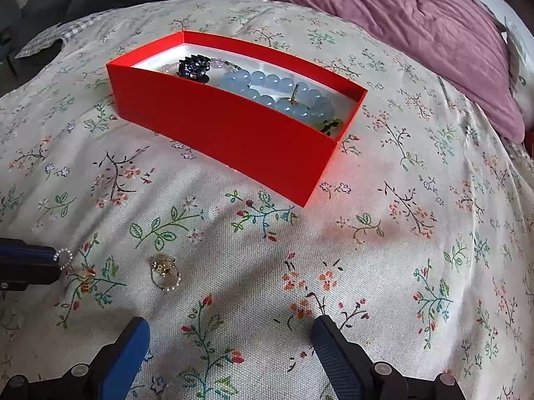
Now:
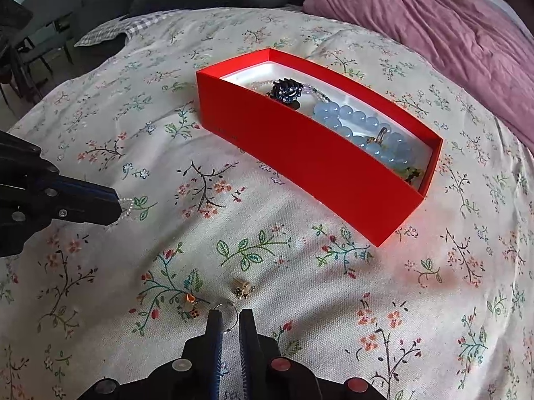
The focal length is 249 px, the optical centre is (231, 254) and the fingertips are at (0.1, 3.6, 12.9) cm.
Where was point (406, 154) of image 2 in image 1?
[322, 107]
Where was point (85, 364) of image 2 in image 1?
[22, 363]
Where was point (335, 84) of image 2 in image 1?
[249, 54]
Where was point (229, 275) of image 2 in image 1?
[144, 256]
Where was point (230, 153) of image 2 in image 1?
[141, 138]
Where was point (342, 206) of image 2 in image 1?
[258, 170]
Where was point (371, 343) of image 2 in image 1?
[303, 310]
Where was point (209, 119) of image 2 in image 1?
[123, 108]
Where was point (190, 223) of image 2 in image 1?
[104, 213]
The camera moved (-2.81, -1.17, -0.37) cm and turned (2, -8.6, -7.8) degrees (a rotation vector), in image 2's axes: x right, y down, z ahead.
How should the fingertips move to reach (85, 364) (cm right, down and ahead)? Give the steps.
Match in image 1: (22, 363)
Lens distortion: too large to triangulate
Estimated depth ≈ 11.5 cm
Right of the camera ≈ -8.4 cm
Down from the camera ≈ 6.4 cm
From the fingertips = (right, down, depth) − fingertips = (-8.4, 6.4, 11.5) − (0.1, 3.6, 12.9) = (-8.5, 2.8, -1.4) cm
Between the fingers? no
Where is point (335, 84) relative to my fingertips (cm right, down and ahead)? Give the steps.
Match in image 1: (249, 54)
Lens distortion: too large to triangulate
Estimated depth ≈ 16.3 cm
Right of the camera ≈ 8.9 cm
Down from the camera ≈ -14.5 cm
From the fingertips = (right, down, depth) − fingertips = (8.9, -14.5, 16.3) − (0.1, 3.6, 12.9) = (8.8, -18.1, 3.4) cm
Between the fingers? no
